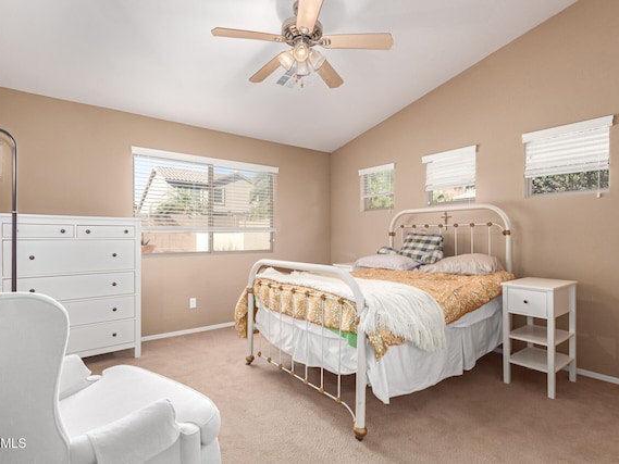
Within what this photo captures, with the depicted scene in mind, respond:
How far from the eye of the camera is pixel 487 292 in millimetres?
2741

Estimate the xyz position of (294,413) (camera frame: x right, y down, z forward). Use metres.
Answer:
(-0.10, 1.18, 2.25)

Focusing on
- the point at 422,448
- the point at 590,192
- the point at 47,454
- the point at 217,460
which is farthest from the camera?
the point at 590,192

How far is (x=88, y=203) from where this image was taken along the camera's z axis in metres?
3.37

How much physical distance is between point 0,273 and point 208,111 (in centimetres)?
240

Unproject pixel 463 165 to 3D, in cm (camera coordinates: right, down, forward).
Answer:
(165, -71, 378)

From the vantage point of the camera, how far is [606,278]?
9.43 feet

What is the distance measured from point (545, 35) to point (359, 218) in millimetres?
2748

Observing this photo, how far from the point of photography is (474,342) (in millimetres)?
2698

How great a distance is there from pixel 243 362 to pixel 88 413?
1920mm

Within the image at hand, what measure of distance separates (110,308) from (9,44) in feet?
7.26

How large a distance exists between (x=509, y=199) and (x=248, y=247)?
119 inches

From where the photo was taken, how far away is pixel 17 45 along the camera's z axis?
2526 millimetres

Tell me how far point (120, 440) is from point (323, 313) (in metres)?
1.41

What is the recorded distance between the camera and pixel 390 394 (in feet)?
6.59

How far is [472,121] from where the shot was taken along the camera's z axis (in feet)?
12.1

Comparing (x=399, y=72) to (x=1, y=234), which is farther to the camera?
(x=399, y=72)

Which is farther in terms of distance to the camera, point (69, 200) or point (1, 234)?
point (69, 200)

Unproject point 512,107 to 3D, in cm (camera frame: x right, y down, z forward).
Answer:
(195, -120, 341)

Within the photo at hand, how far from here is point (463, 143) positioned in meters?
3.77

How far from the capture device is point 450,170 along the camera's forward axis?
3891 mm

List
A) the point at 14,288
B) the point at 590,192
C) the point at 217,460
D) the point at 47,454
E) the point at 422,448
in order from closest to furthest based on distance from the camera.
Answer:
1. the point at 47,454
2. the point at 217,460
3. the point at 422,448
4. the point at 14,288
5. the point at 590,192
